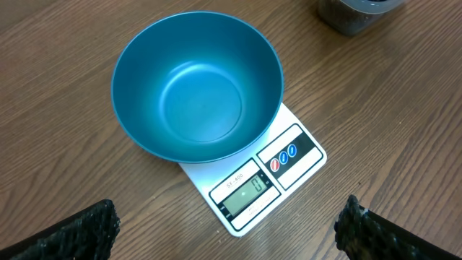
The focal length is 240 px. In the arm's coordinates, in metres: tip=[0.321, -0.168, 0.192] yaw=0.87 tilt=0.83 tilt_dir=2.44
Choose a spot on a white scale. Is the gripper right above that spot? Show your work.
White scale: pixel (289, 156)
Going straight down, the gripper lands at: (229, 218)
Gap right in the picture ≈ 0.073 m
Gap up in the picture ≈ 0.072 m
Picture right, in the arm's axes = (cos(yaw), sin(yaw)) = (cos(0.87), sin(0.87)) = (0.645, 0.764)
Picture up, in the arm's axes = (-sin(yaw), cos(yaw)) = (-0.764, 0.645)
Move = gap right * picture right + gap up * picture up = 0.073 * (0.645, 0.764) + 0.072 * (-0.764, 0.645) = (-0.008, 0.102) m
Target = tip + move = (0.321, -0.168) + (-0.008, 0.102) = (0.313, -0.066) m
Distance to move = sqrt((-0.008)^2 + 0.102^2) = 0.102 m
Lined up (within 0.02 m)? 0.102 >= 0.02, so no
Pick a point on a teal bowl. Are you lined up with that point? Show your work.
Teal bowl: pixel (198, 79)
Going straight down, the gripper lands at: (229, 218)
Gap right in the picture ≈ -0.041 m
Gap up in the picture ≈ 0.165 m
Picture right, in the arm's axes = (cos(yaw), sin(yaw)) = (cos(0.87), sin(0.87)) = (0.645, 0.764)
Picture up, in the arm's axes = (-sin(yaw), cos(yaw)) = (-0.764, 0.645)
Move = gap right * picture right + gap up * picture up = -0.041 * (0.645, 0.764) + 0.165 * (-0.764, 0.645) = (-0.153, 0.075) m
Target = tip + move = (0.321, -0.168) + (-0.153, 0.075) = (0.168, -0.093) m
Distance to move = sqrt((-0.153)^2 + 0.075^2) = 0.170 m
Lined up (within 0.02 m)? 0.170 >= 0.02, so no
